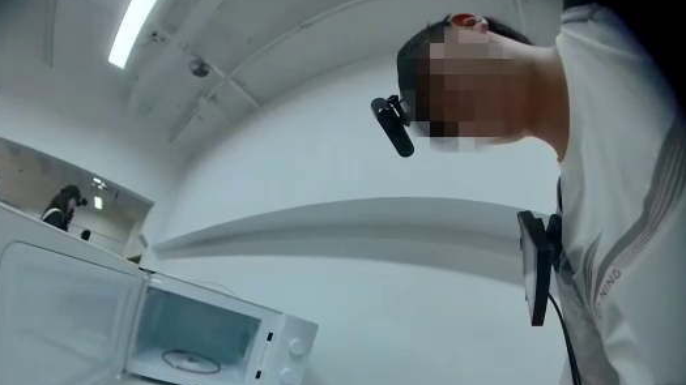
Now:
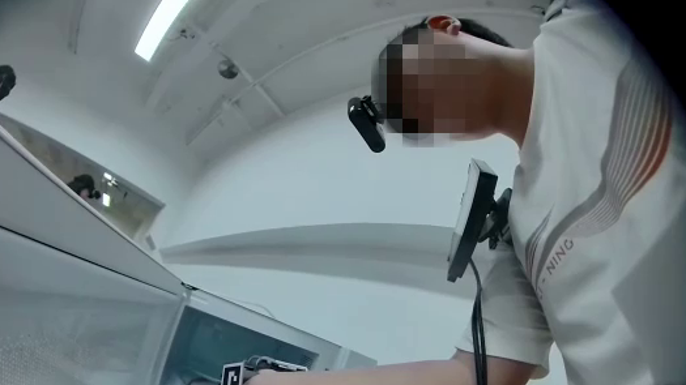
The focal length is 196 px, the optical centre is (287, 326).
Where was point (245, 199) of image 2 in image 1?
[223, 191]
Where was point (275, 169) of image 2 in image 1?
[249, 159]
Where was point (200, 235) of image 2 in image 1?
[187, 229]
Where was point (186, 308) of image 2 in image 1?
[148, 288]
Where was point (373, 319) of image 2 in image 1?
[336, 291]
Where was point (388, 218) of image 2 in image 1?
[342, 195]
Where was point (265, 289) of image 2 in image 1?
[245, 273]
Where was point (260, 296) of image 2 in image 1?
[241, 281]
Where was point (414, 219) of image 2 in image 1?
[365, 193]
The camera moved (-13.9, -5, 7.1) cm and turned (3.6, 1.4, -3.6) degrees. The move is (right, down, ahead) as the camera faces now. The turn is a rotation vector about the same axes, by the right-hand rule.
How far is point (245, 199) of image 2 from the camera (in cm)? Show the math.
In image 1: (223, 191)
Lens distortion: too large to triangulate
Estimated depth: about 123.1 cm
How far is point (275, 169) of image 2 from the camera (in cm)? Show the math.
In image 1: (249, 159)
Lens distortion: too large to triangulate
Estimated depth: about 114.4 cm
